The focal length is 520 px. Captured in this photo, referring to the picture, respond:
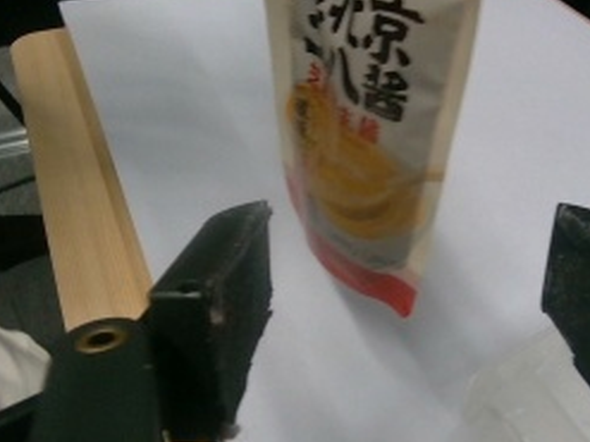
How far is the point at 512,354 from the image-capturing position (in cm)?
22.2

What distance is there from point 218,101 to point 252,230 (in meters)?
0.360

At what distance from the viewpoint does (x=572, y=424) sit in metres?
0.222

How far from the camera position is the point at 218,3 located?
53.7 centimetres

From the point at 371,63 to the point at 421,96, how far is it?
0.73 inches

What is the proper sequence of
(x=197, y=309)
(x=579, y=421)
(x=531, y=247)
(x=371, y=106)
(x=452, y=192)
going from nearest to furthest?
(x=197, y=309), (x=371, y=106), (x=579, y=421), (x=531, y=247), (x=452, y=192)

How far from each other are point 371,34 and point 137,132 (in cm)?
29.5

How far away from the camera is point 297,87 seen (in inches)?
7.28

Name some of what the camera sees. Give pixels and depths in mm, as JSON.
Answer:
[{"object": "pouch", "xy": [371, 111], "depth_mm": 158}]

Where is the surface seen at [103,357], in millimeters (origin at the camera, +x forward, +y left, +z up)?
(67, 23, -17)

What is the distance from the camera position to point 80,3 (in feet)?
1.748

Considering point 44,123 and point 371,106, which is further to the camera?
point 44,123

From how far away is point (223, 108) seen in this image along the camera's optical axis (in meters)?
0.426

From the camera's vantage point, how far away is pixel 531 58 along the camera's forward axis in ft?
1.576

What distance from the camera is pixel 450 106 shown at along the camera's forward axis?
142 millimetres

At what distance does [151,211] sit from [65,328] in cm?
8.6

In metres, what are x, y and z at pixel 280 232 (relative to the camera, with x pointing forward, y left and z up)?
(0.341, 0.008, -0.008)

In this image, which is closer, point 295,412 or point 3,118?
point 295,412
